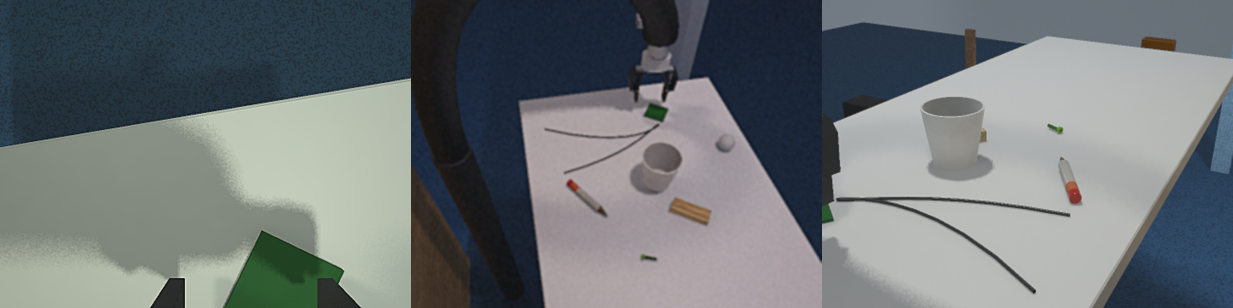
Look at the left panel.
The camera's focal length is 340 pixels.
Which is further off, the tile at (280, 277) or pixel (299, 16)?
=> pixel (299, 16)
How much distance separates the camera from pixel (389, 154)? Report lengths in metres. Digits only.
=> 0.202
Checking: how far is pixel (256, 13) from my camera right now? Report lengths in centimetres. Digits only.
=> 109.5
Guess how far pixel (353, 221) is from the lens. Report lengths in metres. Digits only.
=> 0.203
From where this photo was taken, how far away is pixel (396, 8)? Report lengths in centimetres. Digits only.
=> 106.2
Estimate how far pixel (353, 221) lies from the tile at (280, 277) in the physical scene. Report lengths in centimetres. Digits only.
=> 5.5
